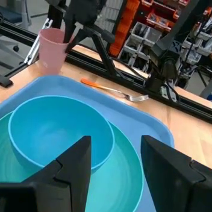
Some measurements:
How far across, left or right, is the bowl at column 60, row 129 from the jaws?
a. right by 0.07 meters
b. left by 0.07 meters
b
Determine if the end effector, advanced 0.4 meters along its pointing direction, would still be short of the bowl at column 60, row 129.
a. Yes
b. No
b
